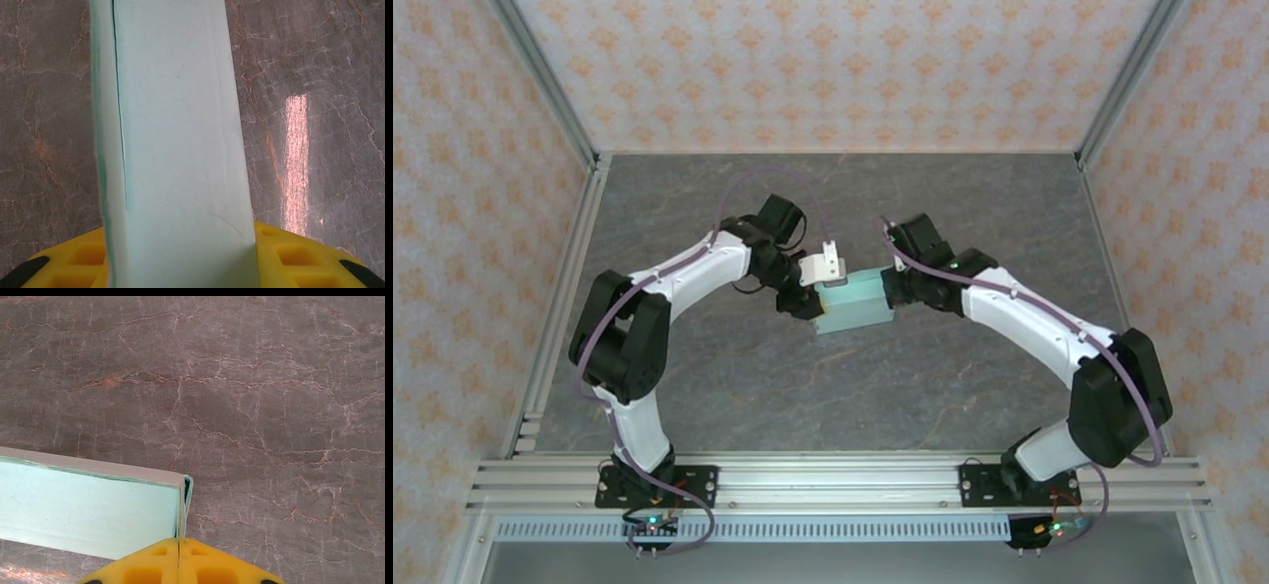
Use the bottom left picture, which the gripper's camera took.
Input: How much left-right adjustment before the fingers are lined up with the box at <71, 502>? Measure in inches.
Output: Left by 1.8 inches.
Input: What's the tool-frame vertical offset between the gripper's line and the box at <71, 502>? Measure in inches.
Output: Up by 0.3 inches.
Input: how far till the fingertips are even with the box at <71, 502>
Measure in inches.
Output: Around 0.7 inches.
